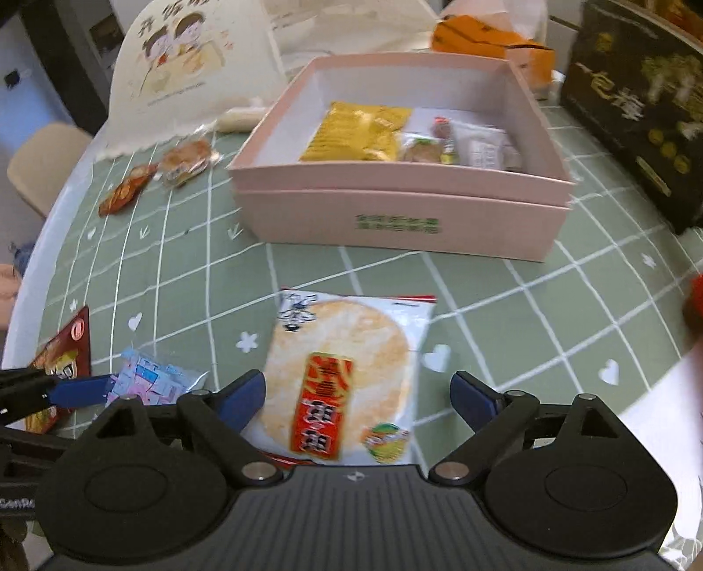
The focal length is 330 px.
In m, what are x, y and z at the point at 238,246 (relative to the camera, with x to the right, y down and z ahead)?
(-0.087, -0.038, 0.232)

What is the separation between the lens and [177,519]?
38 mm

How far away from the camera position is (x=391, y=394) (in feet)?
0.462

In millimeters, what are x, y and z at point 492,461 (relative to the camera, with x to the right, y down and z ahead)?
(30, 36, 60)

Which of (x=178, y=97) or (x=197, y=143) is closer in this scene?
(x=197, y=143)

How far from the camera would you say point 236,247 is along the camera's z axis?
0.232 m

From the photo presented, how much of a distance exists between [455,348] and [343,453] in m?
0.081

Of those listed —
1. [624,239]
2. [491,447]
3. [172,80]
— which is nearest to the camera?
[491,447]

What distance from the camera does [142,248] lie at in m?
0.251

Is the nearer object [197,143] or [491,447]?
[491,447]

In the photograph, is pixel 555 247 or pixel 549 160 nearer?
pixel 549 160

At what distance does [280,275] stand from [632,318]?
23.8 cm

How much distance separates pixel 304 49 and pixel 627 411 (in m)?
0.702

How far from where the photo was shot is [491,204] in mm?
159

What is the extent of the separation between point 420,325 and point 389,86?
25.4 centimetres

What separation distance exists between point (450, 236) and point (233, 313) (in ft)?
0.472

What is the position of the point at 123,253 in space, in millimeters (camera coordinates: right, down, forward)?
(-223, -42, 254)

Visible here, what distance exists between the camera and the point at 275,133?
21.9cm

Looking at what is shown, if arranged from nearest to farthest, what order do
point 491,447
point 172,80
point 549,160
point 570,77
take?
point 491,447 → point 549,160 → point 570,77 → point 172,80

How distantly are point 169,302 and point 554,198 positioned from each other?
10.25 inches

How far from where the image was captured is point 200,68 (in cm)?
32.2

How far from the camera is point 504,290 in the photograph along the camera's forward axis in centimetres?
18.3

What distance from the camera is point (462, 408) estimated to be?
0.115m
